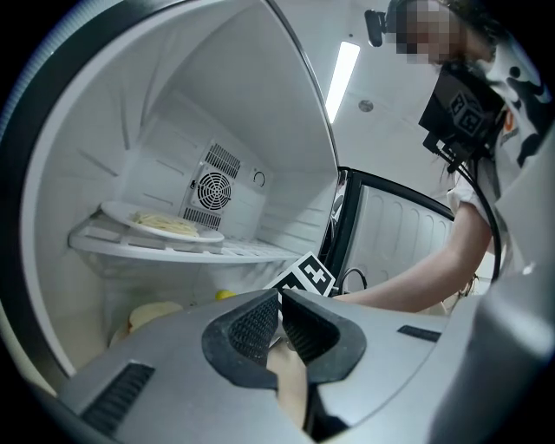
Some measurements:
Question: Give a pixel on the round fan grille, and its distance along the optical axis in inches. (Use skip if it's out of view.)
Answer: (208,187), 9.6 in

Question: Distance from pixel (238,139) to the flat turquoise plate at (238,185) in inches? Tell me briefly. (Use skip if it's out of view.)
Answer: skip

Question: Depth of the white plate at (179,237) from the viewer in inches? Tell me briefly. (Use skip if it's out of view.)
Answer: Close to 3.9 in.

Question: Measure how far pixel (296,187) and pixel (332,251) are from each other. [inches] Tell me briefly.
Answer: Roughly 7.8 in in a straight line.

